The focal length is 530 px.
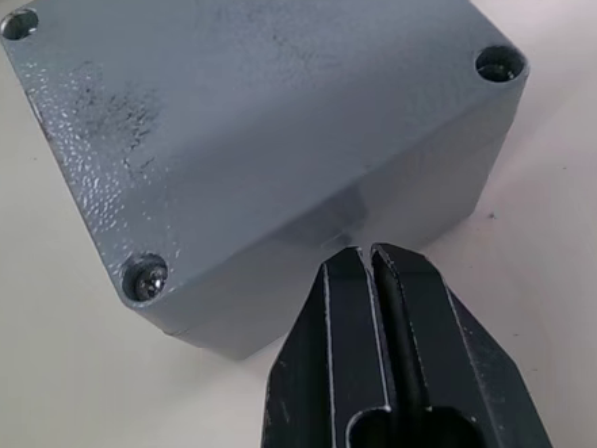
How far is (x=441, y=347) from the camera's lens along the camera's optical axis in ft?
0.216

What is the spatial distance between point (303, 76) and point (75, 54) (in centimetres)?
4.6

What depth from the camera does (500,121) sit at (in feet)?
0.299

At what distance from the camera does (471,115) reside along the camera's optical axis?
0.275ft

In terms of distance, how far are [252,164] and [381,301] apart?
30 mm

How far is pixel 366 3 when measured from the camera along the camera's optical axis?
0.311 ft

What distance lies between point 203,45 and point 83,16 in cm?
3.0

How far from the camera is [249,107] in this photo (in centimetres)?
8.8

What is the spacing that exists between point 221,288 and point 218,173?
1.9 cm

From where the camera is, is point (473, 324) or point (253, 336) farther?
point (253, 336)

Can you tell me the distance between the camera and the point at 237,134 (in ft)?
0.283

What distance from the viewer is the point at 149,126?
90 millimetres

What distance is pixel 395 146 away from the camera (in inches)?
3.27

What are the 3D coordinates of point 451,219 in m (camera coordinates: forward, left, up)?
(0.120, -0.035, 0.001)

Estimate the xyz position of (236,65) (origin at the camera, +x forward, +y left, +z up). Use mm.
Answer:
(92, 11, 27)

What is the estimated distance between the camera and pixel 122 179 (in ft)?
0.287

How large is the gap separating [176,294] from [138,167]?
0.075 ft

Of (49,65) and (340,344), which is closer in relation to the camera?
(340,344)

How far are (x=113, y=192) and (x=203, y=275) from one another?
2.2 centimetres

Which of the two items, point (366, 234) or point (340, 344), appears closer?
point (340, 344)

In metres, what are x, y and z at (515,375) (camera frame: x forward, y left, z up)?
(0.064, -0.027, -0.019)
